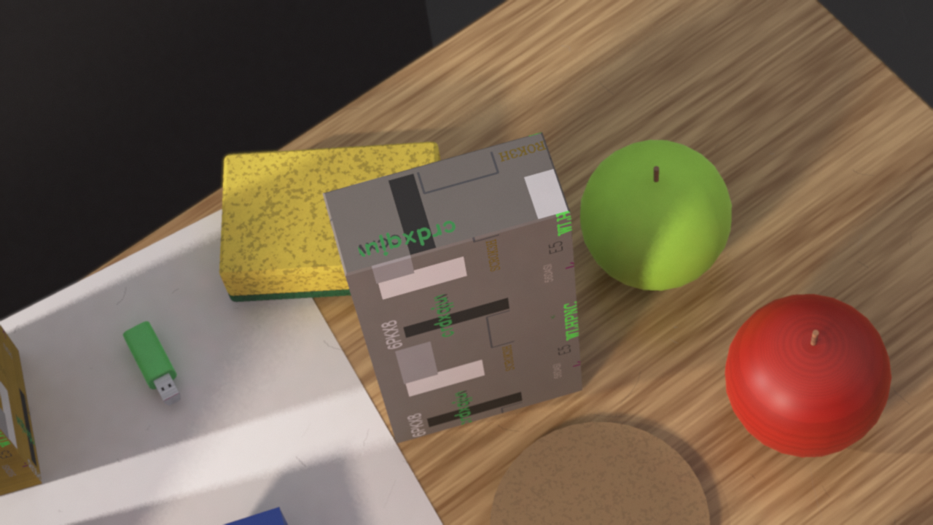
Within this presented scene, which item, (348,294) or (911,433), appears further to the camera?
(348,294)

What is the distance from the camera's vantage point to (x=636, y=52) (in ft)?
3.055

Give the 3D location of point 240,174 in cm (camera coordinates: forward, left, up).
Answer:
(88.3, 10.8, 4.2)

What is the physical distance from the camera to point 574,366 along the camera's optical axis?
821 millimetres

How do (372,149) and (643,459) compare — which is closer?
(643,459)

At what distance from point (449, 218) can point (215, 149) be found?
84.4cm

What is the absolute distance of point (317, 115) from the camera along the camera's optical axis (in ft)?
5.170

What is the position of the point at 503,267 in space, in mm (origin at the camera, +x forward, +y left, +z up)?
(723, -14, -2)

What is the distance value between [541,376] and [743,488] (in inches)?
4.02

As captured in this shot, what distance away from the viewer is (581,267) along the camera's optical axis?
877 millimetres

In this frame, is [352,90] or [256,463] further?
[352,90]

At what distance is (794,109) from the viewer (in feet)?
2.978

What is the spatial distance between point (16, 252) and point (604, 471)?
2.490 feet

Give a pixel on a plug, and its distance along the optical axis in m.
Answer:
(152,361), 0.859 m

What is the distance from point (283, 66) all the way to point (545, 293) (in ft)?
2.564

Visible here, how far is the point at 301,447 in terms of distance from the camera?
33.27 inches

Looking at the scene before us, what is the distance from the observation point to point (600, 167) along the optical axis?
84.2cm

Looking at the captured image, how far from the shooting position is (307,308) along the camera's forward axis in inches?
34.58
